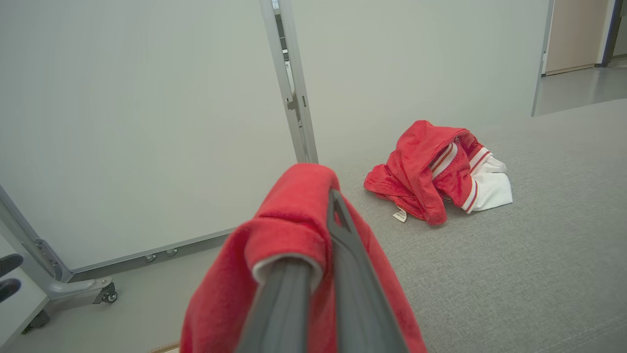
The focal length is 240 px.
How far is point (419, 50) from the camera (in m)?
0.807
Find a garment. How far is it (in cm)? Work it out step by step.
Location: (441, 167)
Edges: (397, 142), (475, 210)
Span in pixels = sqrt((475 - 397)^2 + (210 - 142)^2) = 103 px
Real span ≈ 15.0 cm
Depth = focal length * real span / span in pixels = 240 * 15.0 / 103 = 35.0 cm
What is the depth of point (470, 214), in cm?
33.2
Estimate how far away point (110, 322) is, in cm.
72.6
